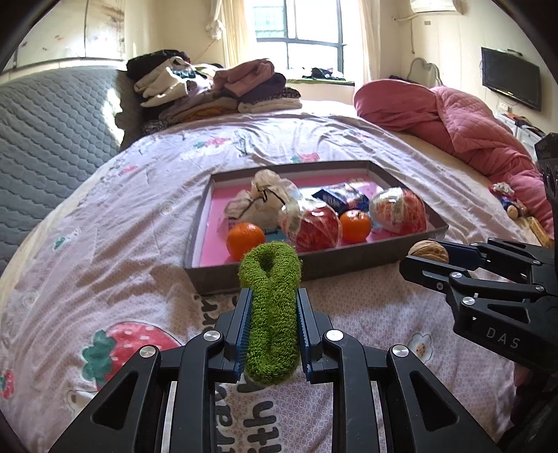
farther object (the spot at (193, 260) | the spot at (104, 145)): spot at (104, 145)
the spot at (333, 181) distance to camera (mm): 358
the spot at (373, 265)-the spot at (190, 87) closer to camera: spot at (373, 265)
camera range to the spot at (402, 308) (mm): 164
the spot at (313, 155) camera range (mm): 471
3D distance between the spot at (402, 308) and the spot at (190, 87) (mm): 1372
